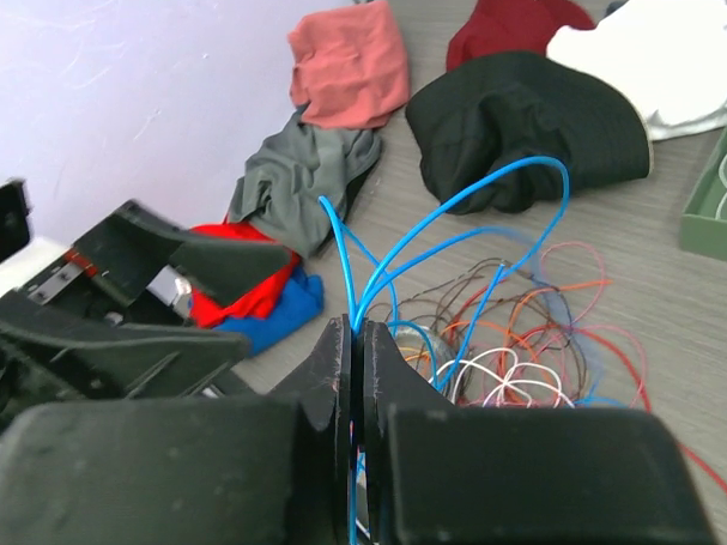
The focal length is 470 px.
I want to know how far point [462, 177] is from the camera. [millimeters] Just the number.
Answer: 506
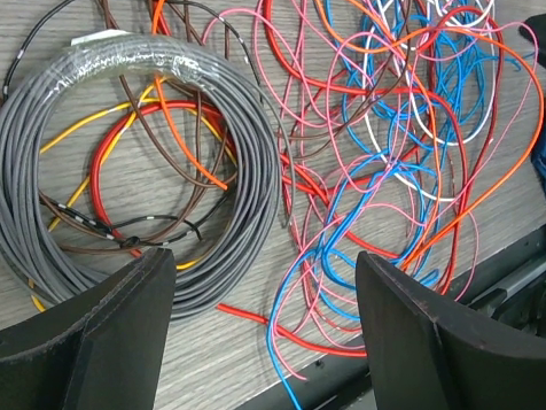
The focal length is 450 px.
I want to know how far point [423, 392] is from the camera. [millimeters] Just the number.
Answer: 83
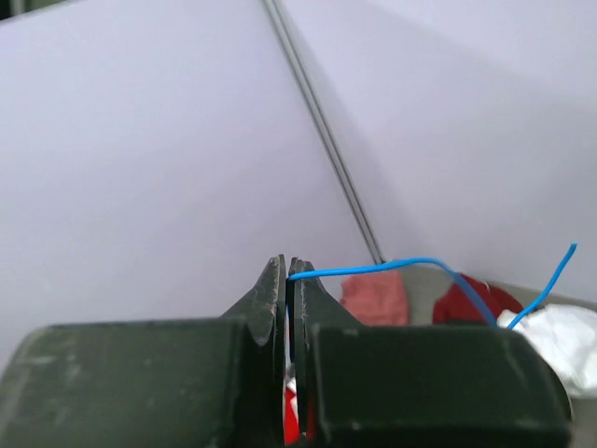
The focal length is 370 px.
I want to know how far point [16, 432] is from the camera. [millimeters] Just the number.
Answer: 29
